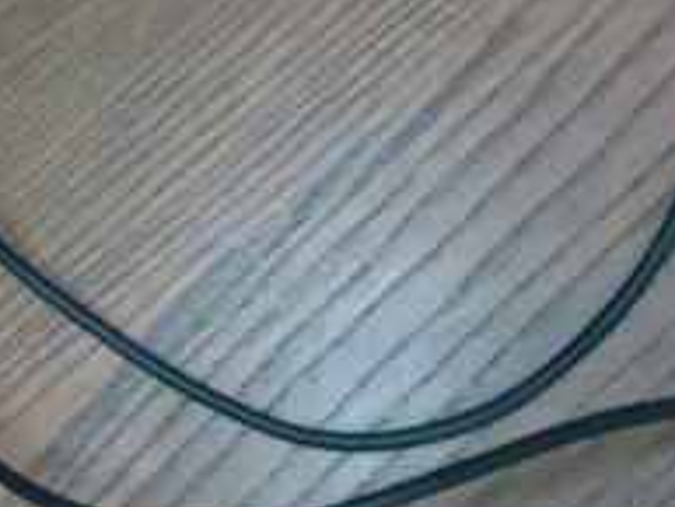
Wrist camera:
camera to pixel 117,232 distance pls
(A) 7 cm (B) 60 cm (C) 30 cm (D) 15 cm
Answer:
(C)
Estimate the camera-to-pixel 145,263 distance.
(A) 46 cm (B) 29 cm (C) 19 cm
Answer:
(B)
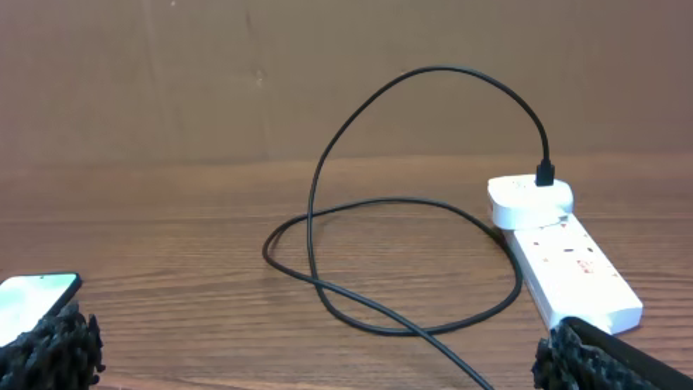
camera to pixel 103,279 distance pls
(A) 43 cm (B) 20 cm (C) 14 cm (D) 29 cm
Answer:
(A)
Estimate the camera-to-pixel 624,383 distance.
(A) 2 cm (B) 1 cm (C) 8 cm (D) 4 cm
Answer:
(C)
